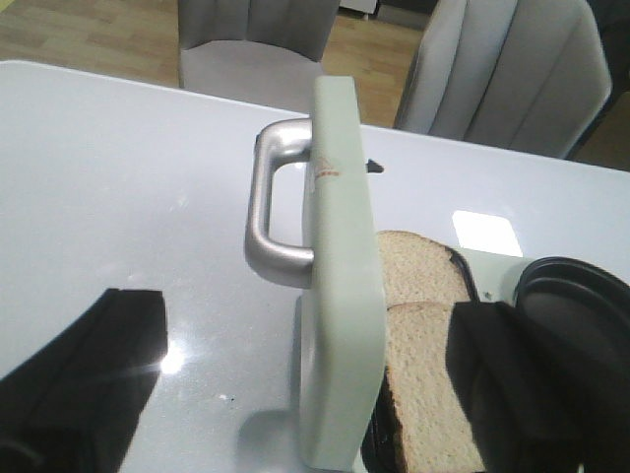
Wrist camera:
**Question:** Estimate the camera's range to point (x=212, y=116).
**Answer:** 0.700 metres from the camera.

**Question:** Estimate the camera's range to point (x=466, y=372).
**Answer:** 0.096 metres from the camera.

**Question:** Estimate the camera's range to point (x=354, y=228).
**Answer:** 0.250 metres from the camera.

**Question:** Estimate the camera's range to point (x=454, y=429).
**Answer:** 0.363 metres from the camera.

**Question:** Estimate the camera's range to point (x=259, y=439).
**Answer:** 0.401 metres from the camera.

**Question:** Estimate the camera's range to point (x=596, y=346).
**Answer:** 0.485 metres from the camera.

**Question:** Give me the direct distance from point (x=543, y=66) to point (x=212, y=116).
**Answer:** 0.885 metres or so.

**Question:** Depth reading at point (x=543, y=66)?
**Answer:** About 1.186 metres.

